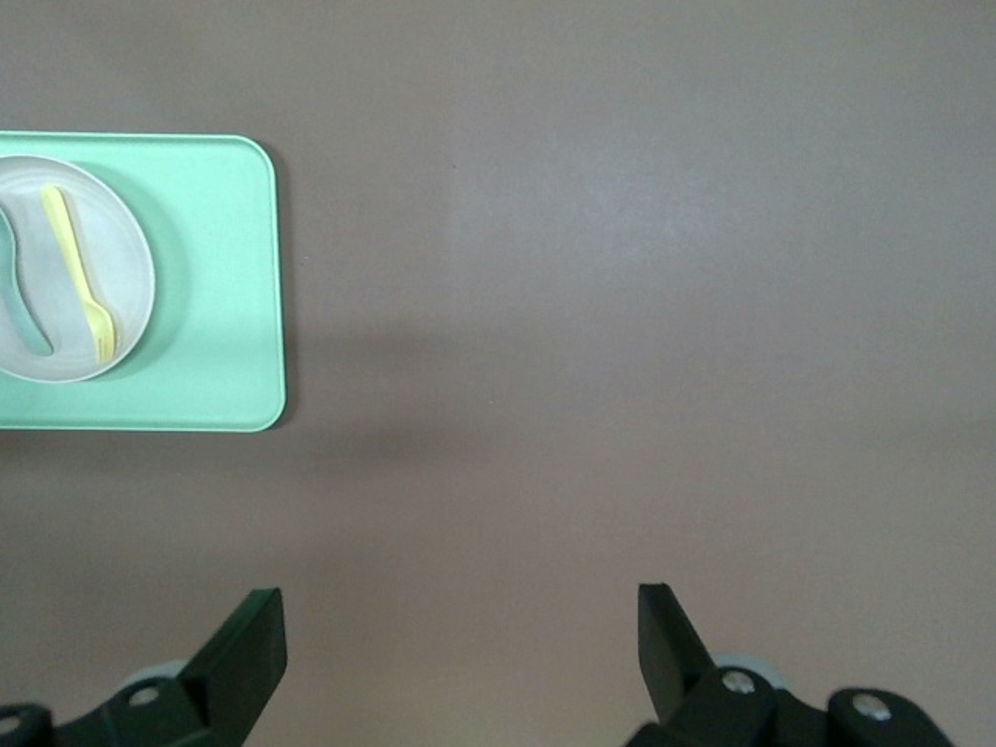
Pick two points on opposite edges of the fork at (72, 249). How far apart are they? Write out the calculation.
Physical size ≈ 15.8 cm
Endpoints: (50, 186), (111, 359)
Apparent size = sqrt((111 - 50)^2 + (359 - 186)^2) = 183 px
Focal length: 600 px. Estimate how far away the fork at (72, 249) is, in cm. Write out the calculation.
Distance from the camera = focal length * physical size / apparent size = 600 * 15.8 / 183 = 51.8 cm
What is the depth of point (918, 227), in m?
0.536
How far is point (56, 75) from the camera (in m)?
0.515
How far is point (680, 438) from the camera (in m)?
0.573
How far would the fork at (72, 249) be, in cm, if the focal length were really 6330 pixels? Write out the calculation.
Distance from the camera = focal length * physical size / apparent size = 6330 * 15.8 / 183 = 546.5 cm
